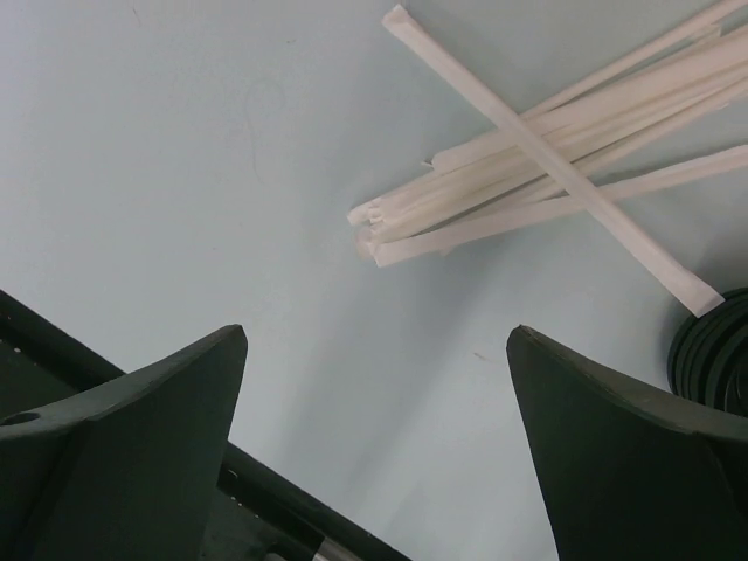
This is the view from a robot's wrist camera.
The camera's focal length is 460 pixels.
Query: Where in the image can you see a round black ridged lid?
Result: column 714, row 352
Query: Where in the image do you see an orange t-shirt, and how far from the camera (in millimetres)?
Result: no orange t-shirt in this image
